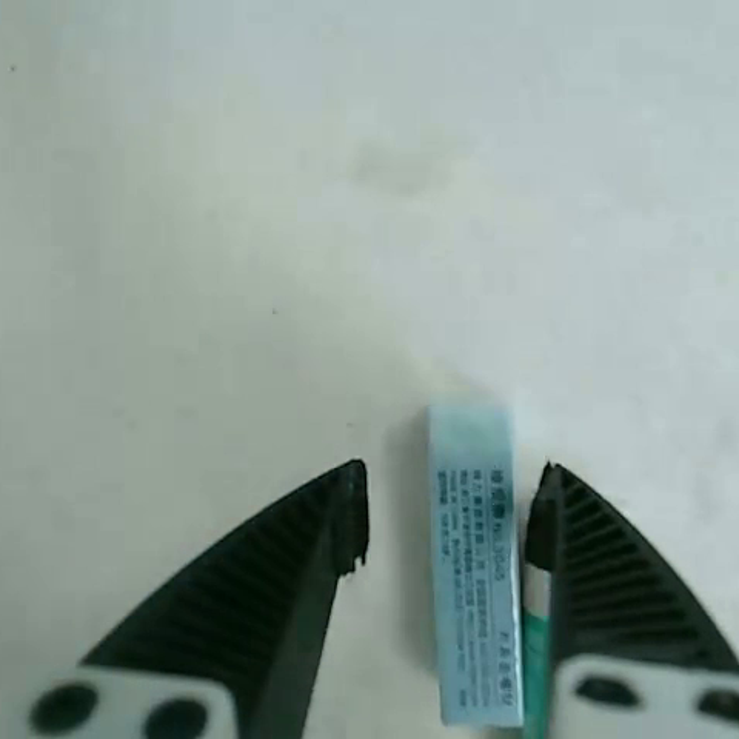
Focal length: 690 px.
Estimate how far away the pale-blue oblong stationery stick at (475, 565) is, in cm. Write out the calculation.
Actual size ≈ 1.6 cm
Opposite edges: (433, 568), (518, 564)
Size in the image = √((518 − 433)² + (568 − 564)²) = 85 px
Distance from the camera = focal length × actual size ÷ size in the image = 690 × 1.6 ÷ 85 = 13.0 cm
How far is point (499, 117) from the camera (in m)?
0.140
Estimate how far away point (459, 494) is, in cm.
13.1
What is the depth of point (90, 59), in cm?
14.0
